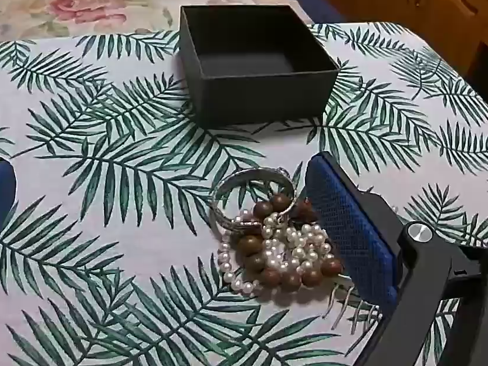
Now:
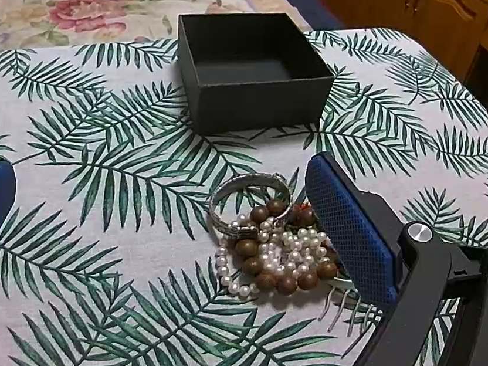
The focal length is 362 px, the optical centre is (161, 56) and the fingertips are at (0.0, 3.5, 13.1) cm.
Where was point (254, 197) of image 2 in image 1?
[257, 191]
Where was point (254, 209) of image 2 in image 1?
[257, 204]
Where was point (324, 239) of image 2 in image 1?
[327, 236]
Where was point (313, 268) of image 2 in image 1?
[317, 265]
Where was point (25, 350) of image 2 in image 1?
[24, 348]
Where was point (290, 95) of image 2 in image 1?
[293, 88]
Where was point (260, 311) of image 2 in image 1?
[263, 308]
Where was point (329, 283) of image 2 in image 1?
[333, 280]
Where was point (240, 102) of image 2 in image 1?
[244, 95]
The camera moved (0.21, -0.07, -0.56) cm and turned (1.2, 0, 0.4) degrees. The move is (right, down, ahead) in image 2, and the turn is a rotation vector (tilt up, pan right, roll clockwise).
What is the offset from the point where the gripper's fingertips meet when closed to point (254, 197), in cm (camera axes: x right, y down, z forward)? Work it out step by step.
Match in image 1: (257, 191)
Lens distortion: too large to triangulate
Estimated depth: about 26.3 cm
Right of the camera: about 7.3 cm
Down from the camera: about 11.0 cm
From the fingertips = (right, down, depth) - fingertips = (7.3, 11.0, 26.3) - (0.0, 3.5, 13.1) = (7.3, 7.5, 13.2) cm
Between the fingers? no
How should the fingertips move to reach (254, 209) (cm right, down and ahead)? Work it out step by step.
Match in image 1: (257, 204)
Lens distortion: too large to triangulate
Estimated depth: about 23.4 cm
Right of the camera: about 6.6 cm
Down from the camera: about 10.8 cm
From the fingertips = (right, down, depth) - fingertips = (6.6, 10.8, 23.4) - (0.0, 3.5, 13.1) = (6.6, 7.3, 10.3) cm
Between the fingers? no
